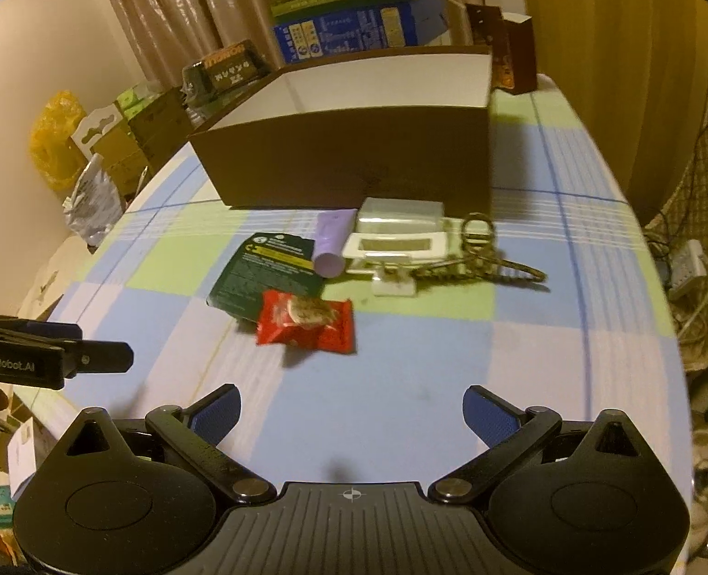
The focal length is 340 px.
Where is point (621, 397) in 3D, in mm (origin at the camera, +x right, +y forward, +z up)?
(182, 173, -71)

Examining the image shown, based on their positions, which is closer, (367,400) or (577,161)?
(367,400)

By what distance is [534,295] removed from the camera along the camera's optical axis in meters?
0.25

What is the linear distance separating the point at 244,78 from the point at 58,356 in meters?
0.70

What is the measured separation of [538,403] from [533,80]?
1.858 ft

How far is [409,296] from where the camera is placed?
0.897 ft

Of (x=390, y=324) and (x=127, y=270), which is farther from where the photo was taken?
(x=127, y=270)

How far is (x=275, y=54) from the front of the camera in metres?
1.36

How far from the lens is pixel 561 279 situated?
0.813 feet

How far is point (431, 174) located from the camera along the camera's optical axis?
0.965 feet

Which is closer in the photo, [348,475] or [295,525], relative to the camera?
[295,525]

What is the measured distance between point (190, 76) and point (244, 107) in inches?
11.83

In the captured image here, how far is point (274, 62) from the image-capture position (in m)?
1.38

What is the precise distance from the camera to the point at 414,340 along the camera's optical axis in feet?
0.81

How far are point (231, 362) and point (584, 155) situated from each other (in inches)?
18.42

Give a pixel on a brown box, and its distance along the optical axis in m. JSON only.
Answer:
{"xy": [353, 162], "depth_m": 0.314}

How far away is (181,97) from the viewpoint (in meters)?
1.30

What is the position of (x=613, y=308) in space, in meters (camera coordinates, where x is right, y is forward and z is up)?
(0.207, 0.218, -0.014)
